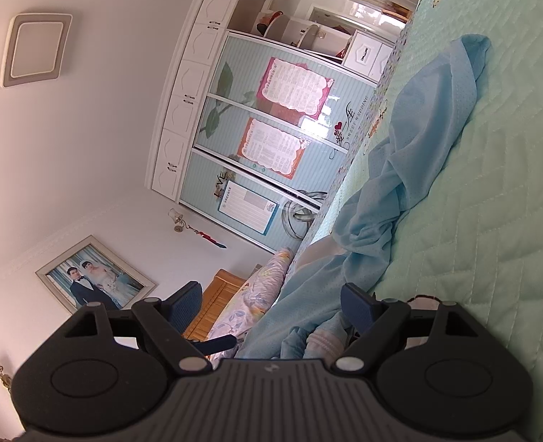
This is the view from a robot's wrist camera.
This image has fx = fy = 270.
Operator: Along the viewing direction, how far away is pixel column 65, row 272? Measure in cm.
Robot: 181.4 cm
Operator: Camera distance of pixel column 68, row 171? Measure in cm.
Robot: 189.5 cm
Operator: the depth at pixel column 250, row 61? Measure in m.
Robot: 2.308 m
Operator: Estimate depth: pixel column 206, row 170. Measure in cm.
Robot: 295.4 cm
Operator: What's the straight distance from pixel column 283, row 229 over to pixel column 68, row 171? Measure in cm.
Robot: 230.9 cm
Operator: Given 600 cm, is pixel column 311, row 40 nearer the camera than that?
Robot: Yes
